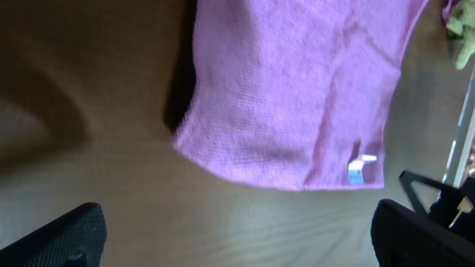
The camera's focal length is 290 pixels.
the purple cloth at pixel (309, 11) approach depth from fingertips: 14.3 centimetres
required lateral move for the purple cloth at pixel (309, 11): Right
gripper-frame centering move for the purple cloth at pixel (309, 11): 5.3 centimetres to the right, 4.5 centimetres up
